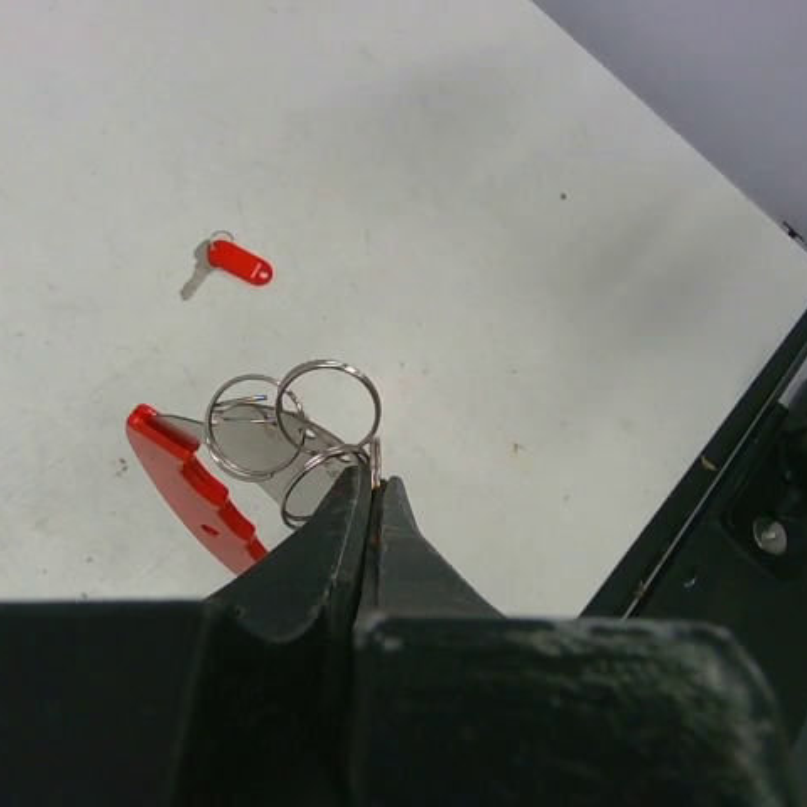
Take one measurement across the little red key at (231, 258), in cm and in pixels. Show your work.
True span ≈ 4.9 cm
Edges: (207, 247), (272, 276)
Apparent span = √((272 - 207)² + (276 - 247)²) = 71 px
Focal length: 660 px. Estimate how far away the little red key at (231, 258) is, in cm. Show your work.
Depth = focal length × true span / apparent span = 660 × 4.9 / 71 = 45.5 cm
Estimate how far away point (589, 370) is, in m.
0.52
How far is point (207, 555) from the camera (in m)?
0.39
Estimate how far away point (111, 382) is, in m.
0.41
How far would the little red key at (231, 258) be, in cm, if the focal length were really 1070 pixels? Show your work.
Depth = focal length × true span / apparent span = 1070 × 4.9 / 71 = 73.8 cm
